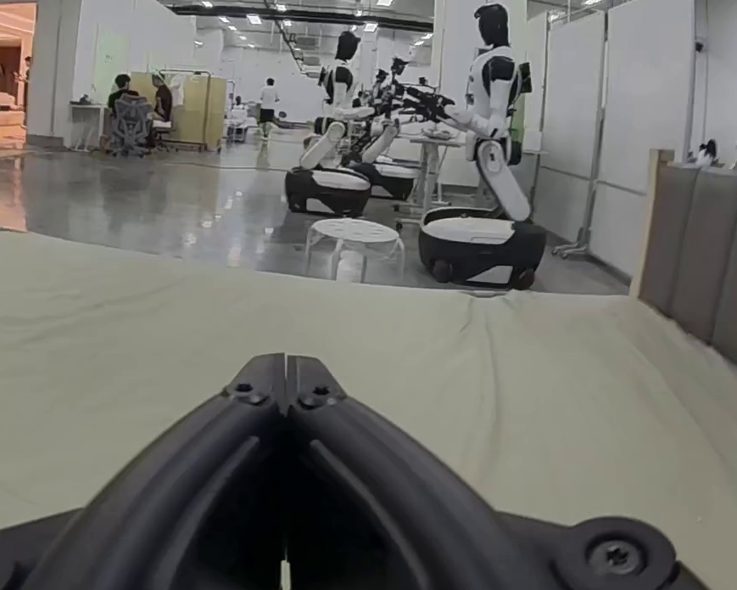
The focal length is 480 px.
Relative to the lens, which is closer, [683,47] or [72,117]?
[683,47]

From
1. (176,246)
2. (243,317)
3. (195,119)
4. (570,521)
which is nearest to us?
(570,521)

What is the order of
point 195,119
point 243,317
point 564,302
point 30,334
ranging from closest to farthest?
point 30,334 < point 243,317 < point 564,302 < point 195,119

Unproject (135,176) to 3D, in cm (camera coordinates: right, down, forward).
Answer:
(-270.1, -129.6, 502.9)

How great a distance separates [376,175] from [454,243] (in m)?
2.498

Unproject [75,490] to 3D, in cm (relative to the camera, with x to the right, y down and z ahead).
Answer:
(-26.3, 20.6, 39.1)

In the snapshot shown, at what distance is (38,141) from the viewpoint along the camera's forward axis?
19.862 feet

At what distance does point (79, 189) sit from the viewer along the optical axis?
398.0cm

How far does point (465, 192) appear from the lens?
5650 mm

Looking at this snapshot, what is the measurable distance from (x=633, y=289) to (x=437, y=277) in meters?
1.567

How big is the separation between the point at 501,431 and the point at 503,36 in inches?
96.88

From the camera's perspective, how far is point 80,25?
5534 mm

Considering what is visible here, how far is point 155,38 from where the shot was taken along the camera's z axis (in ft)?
23.112

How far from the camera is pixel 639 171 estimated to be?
8.929 ft

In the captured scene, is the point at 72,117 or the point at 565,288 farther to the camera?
the point at 72,117

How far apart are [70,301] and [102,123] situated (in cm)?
747.8

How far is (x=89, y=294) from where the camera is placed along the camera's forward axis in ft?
2.664

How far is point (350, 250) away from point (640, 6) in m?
2.581

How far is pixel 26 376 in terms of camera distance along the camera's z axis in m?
0.525

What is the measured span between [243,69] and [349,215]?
505.8 centimetres

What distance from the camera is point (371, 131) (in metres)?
5.313

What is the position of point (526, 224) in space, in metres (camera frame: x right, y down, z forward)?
(0.905, -0.361, 2.681)

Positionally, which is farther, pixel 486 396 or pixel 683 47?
pixel 683 47
